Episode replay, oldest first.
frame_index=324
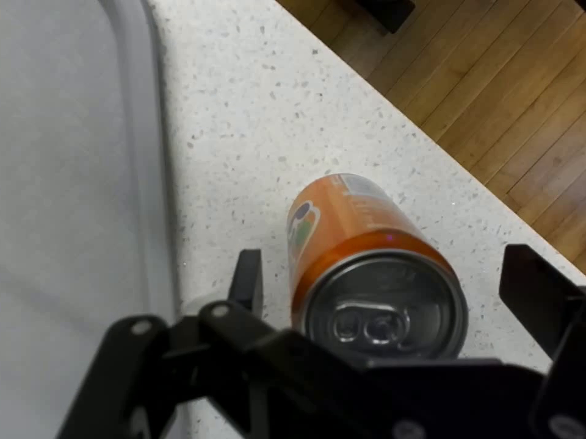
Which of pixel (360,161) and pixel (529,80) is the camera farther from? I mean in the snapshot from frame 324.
Pixel (529,80), by depth.
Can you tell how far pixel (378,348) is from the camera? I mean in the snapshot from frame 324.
Pixel (378,348) sits about 14.2 cm away.
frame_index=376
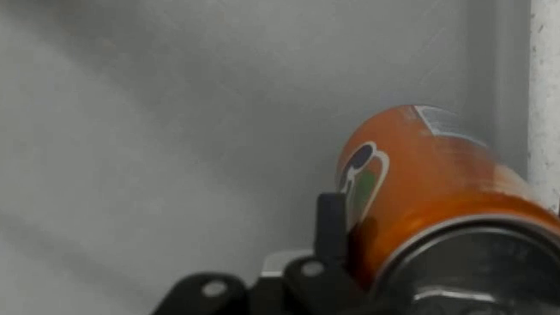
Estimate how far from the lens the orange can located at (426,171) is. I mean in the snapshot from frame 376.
It's roughly 15.3 cm from the lens.
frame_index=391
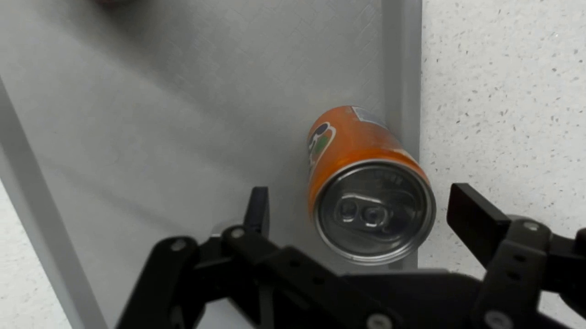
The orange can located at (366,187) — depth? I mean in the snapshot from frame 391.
Close to 14.5 cm.
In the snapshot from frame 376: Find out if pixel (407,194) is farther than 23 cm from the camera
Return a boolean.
False
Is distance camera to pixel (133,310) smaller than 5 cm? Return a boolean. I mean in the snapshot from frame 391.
False
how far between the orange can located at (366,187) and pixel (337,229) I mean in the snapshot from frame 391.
Approximately 2.4 cm.
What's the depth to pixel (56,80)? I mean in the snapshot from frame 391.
Somewhere near 23.5 cm.
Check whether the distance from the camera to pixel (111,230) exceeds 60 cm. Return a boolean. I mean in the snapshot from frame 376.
False
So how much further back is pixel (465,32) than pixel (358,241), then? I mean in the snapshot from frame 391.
Just about 6.3 cm.
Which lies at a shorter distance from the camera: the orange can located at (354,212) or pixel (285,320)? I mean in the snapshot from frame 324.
That would be the orange can located at (354,212).
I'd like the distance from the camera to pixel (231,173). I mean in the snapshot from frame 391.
The depth is 25.6 cm.
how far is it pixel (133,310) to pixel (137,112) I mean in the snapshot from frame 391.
My estimate is 19.2 cm.
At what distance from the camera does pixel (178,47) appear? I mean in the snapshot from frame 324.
20.8 cm, roughly.
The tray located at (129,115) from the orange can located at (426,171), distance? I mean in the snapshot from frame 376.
Approximately 14.7 cm.
